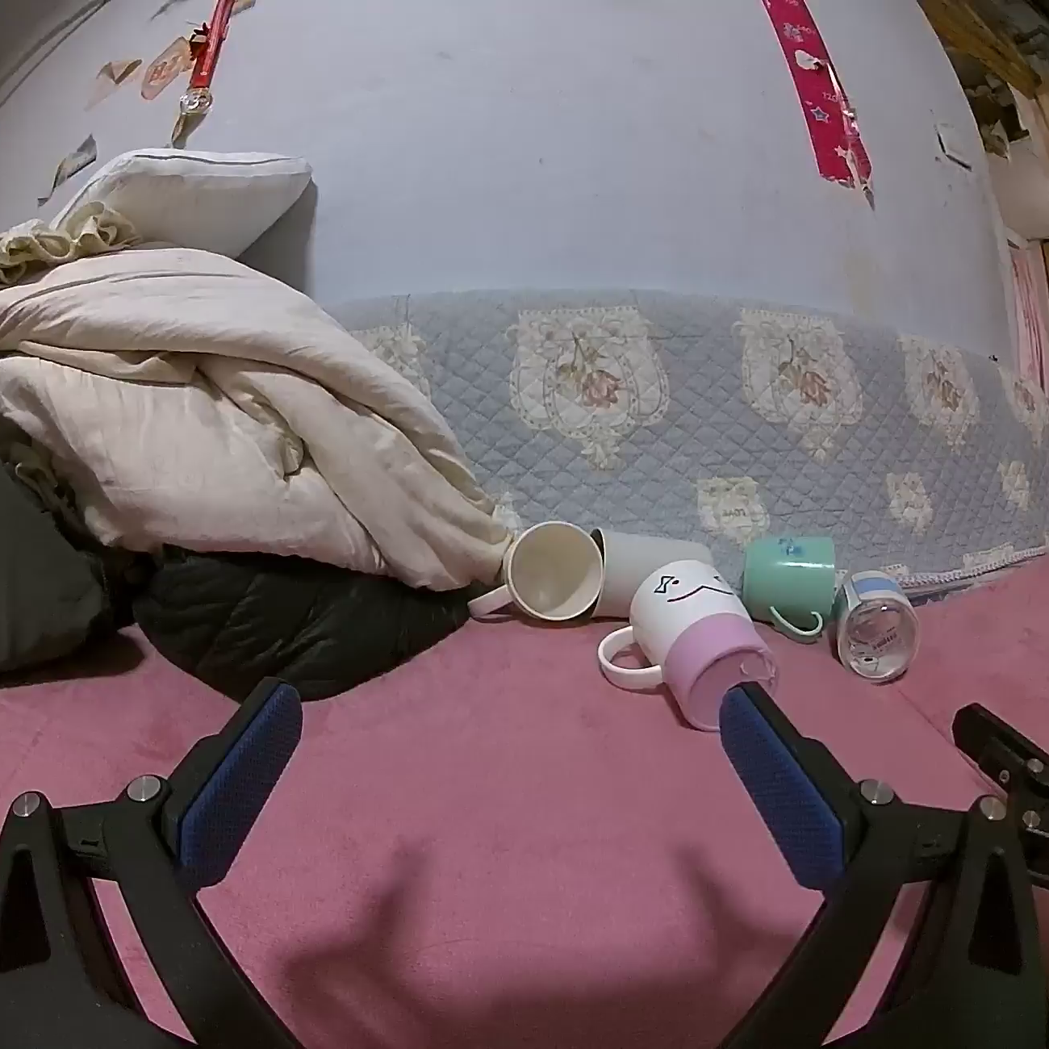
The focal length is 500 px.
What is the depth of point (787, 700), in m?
0.293
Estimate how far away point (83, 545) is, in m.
0.275
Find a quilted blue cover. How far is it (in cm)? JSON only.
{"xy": [721, 424], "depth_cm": 54.8}
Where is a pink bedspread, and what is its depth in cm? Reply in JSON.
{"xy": [493, 846], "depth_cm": 17.8}
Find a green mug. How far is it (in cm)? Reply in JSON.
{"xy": [789, 573], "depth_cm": 39.5}
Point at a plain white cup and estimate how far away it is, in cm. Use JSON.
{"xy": [551, 570], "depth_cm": 41.6}
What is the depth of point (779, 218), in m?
0.563
